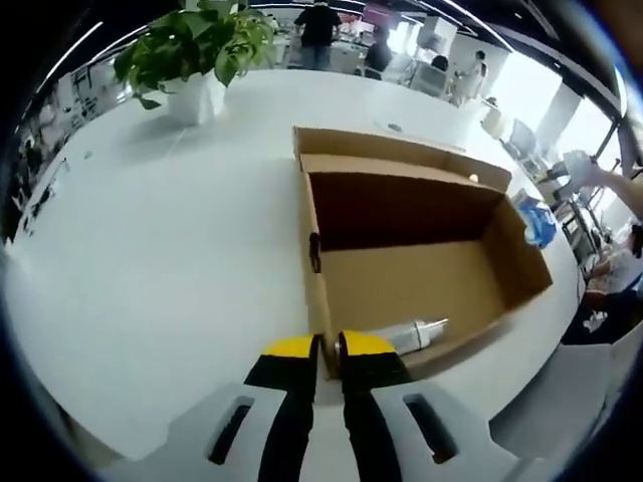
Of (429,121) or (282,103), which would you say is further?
(429,121)

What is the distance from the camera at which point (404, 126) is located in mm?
481

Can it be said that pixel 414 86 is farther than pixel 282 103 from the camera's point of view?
Yes

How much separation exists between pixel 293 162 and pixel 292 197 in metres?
0.08

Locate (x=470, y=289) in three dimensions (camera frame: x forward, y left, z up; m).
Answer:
(0.230, -0.187, -0.067)

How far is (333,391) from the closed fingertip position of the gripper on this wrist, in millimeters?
90

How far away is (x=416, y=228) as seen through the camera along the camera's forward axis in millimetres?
250

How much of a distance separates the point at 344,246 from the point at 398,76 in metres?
2.85

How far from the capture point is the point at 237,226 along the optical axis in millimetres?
233

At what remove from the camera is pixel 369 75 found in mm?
1962

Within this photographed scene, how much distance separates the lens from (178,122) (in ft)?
1.14

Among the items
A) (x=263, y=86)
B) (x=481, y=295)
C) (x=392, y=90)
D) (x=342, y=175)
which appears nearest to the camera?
(x=342, y=175)

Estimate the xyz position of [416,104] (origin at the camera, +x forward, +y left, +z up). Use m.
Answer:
(0.651, -0.337, 0.518)

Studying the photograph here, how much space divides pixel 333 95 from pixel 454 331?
64.7 centimetres

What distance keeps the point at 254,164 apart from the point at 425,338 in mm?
319

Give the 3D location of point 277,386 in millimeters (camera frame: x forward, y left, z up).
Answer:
(62, 19, -54)

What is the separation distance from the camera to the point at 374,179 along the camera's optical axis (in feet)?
0.61

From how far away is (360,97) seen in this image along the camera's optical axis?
56.1cm

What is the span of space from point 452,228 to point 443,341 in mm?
158

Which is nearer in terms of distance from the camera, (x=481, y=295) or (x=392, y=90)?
(x=481, y=295)

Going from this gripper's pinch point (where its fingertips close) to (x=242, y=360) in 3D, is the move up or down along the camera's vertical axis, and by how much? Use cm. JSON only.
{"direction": "down", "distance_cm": 5.9}

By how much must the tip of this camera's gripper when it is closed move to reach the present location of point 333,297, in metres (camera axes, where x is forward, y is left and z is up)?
(0.078, -0.006, -0.007)

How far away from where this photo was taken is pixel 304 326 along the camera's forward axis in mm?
184

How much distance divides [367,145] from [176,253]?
31.3 cm

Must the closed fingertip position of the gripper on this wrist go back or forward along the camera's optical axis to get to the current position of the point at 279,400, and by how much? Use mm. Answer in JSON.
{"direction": "back", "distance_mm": 70}

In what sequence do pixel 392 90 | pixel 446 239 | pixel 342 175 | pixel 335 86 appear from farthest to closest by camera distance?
pixel 392 90 > pixel 335 86 > pixel 446 239 > pixel 342 175

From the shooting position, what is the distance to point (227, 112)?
1.311 feet
